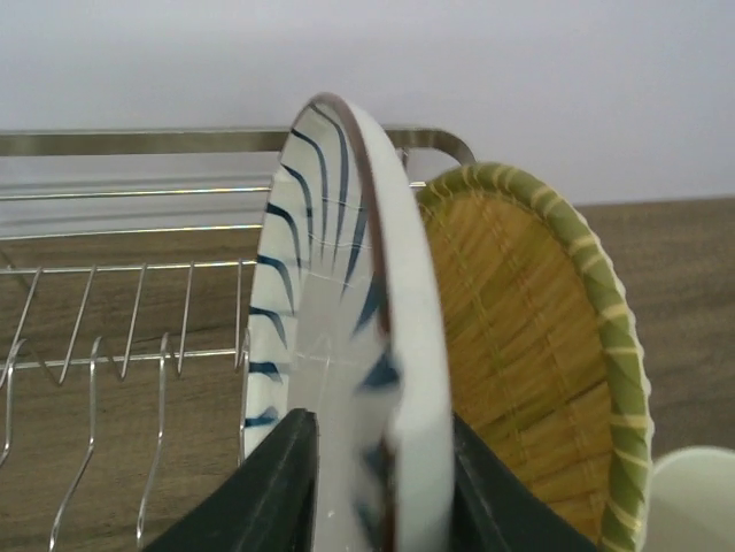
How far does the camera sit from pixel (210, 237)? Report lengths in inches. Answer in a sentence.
From the lens, pixel (210, 237) is about 12.6 inches away.
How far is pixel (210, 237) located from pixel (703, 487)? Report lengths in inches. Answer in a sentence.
Measured point to point, pixel (210, 237) and pixel (703, 487) are 12.1 inches apart.
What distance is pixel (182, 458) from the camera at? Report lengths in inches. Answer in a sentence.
In this image, the depth of pixel (182, 458) is roughly 9.6 inches.
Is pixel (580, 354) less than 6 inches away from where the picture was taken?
yes
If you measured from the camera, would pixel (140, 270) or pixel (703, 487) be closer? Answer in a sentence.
In the depth comparison of pixel (140, 270) and pixel (703, 487), the closer one is pixel (703, 487).
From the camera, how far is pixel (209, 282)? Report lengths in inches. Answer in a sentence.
The depth of pixel (209, 282) is 12.0 inches.
